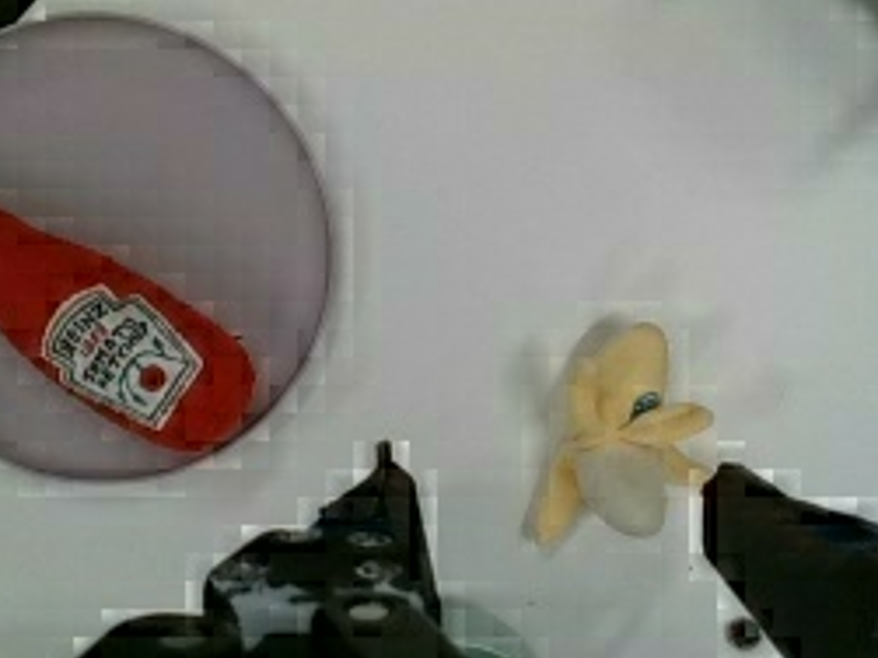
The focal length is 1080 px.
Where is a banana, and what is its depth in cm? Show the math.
Location: (613, 435)
Edges: (614, 523), (661, 336)
Apparent size = sqrt((661 - 614)^2 + (523 - 336)^2) = 193 px
Actual size ≈ 10.4 cm
Distance = focal length * actual size / apparent size = 1080 * 10.4 / 193 = 58.2 cm
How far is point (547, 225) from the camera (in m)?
0.585
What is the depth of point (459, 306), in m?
0.585
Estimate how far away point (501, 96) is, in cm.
58.5
